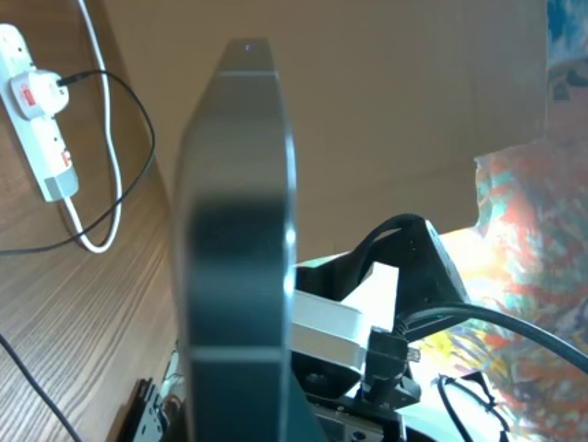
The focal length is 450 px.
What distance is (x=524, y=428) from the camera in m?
3.450

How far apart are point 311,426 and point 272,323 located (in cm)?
3.2

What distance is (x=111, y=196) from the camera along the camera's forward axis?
0.693 m

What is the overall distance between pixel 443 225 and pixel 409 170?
16.6 cm

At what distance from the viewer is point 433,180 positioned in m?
0.995

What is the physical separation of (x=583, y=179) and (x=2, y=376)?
10.262 ft

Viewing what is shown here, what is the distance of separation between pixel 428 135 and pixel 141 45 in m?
0.602

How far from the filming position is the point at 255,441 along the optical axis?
59 millimetres

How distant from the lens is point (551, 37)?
2523 millimetres

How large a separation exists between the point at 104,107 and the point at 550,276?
305.7 centimetres

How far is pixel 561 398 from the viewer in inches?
131.50

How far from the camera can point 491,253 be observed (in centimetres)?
296.4

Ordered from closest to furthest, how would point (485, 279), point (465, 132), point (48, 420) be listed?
point (48, 420) → point (465, 132) → point (485, 279)

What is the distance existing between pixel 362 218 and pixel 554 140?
2210 mm

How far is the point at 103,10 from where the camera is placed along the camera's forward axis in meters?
0.797

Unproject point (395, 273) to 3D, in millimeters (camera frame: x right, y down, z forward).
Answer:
(42, 22, 190)

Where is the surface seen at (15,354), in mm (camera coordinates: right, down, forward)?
(-277, 133, 412)

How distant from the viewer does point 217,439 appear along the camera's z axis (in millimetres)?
58

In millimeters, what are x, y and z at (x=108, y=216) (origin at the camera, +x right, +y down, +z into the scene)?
(-290, -7, 668)

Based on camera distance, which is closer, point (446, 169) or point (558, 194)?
point (446, 169)

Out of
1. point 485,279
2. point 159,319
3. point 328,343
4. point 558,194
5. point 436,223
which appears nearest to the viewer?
point 328,343

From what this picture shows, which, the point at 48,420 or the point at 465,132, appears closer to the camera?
the point at 48,420
